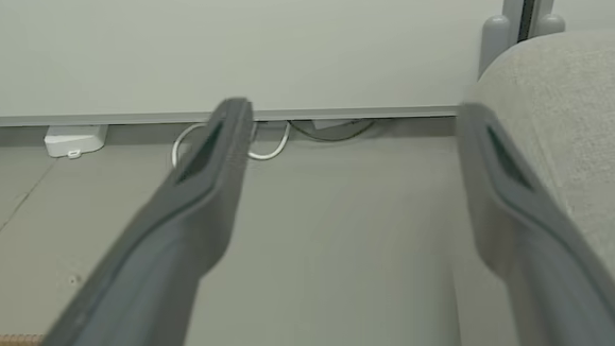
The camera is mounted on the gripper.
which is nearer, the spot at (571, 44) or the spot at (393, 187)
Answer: the spot at (571, 44)
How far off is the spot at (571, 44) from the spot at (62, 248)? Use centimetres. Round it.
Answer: 70 centimetres
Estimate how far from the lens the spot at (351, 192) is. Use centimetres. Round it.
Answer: 80 centimetres
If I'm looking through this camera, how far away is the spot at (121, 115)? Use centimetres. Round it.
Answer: 88 centimetres
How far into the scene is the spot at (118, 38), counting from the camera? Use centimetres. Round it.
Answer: 78 centimetres
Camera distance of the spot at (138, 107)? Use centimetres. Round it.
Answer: 87 centimetres
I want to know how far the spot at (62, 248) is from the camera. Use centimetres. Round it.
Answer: 77 centimetres
